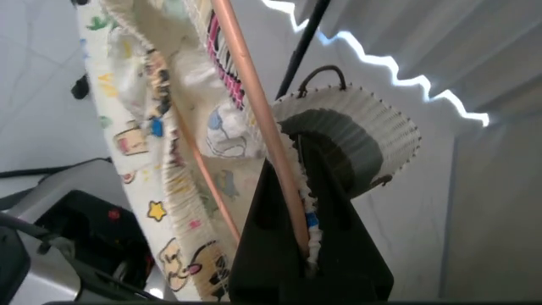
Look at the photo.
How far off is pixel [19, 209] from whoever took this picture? It's about 70.4 centimetres away.
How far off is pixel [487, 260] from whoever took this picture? It's about 102.8 centimetres away.
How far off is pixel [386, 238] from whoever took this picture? It's about 116.6 centimetres away.
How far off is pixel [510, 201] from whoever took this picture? It's about 105.1 centimetres away.
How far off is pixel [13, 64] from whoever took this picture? It's about 105.6 centimetres away.
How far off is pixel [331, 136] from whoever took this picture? It's about 105.1 centimetres away.
